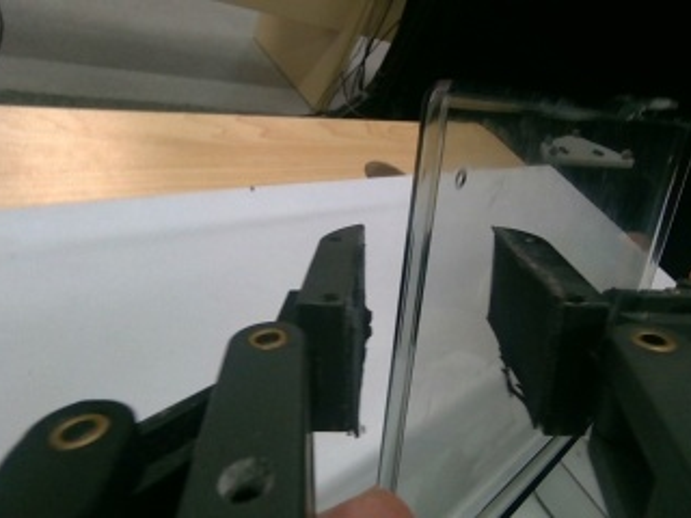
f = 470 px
<question>Depth of the point at (191,126) minus depth of the point at (158,201)? In centimeters, please.</question>
<answer>around 9.1 centimetres</answer>
<question>What's the distance from my viewpoint to the point at (385,44)? In centimeters, please.</question>
<answer>around 165.0 centimetres</answer>
<question>Which one is closer to the lens, the point at (154,437) or the point at (158,76), in this image?</question>
<answer>the point at (154,437)</answer>
<question>Identify whichever of the point at (206,320) and the point at (294,113) lies farther from the camera.</question>
<answer>the point at (294,113)</answer>
<question>The point at (191,126) is how far from the point at (158,201)? In centimeters, please.</question>
<answer>around 11.2 centimetres</answer>
